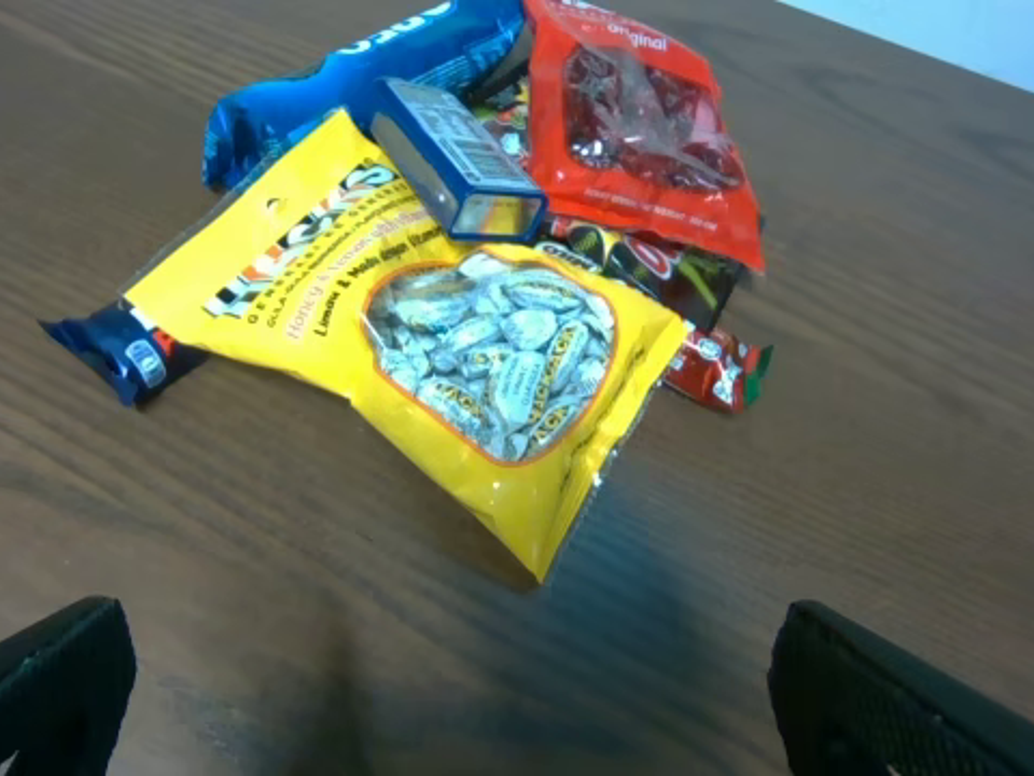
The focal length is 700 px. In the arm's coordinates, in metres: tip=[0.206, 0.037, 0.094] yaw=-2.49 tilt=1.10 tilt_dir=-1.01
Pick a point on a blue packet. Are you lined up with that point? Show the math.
Blue packet: at (444, 46)
Where the gripper would land if lowered straight down: (366, 761)
Error right in the picture ≈ 0.009 m
Error up in the picture ≈ 0.270 m
Picture right, in the arm's axes = (cos(yaw), sin(yaw)) = (cos(-2.49), sin(-2.49)) = (-0.795, -0.606)
Picture up, in the arm's axes = (-sin(yaw), cos(yaw)) = (0.606, -0.795)
Move = error right * picture right + error up * picture up = 0.009 * (-0.795, -0.606) + 0.270 * (0.606, -0.795) = (0.156, -0.220) m
Target = tip + move = (0.206, 0.037) + (0.156, -0.220) = (0.362, -0.183) m
Distance to move = sqrt(0.156^2 + (-0.220)^2) = 0.270 m
Lined up (within 0.02 m)? 0.270 >= 0.02, so no
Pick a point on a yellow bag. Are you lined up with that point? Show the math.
Yellow bag: at (492, 352)
Where the gripper would land if lowered straight down: (366, 761)
Error right in the picture ≈ 0.028 m
Error up in the picture ≈ 0.112 m
Picture right, in the arm's axes = (cos(yaw), sin(yaw)) = (cos(-2.49), sin(-2.49)) = (-0.795, -0.606)
Picture up, in the arm's axes = (-sin(yaw), cos(yaw)) = (0.606, -0.795)
Move = error right * picture right + error up * picture up = 0.028 * (-0.795, -0.606) + 0.112 * (0.606, -0.795) = (0.046, -0.106) m
Target = tip + move = (0.206, 0.037) + (0.046, -0.106) = (0.252, -0.069) m
Distance to move = sqrt(0.046^2 + (-0.106)^2) = 0.116 m
Lined up (within 0.02 m)? 0.116 >= 0.02, so no
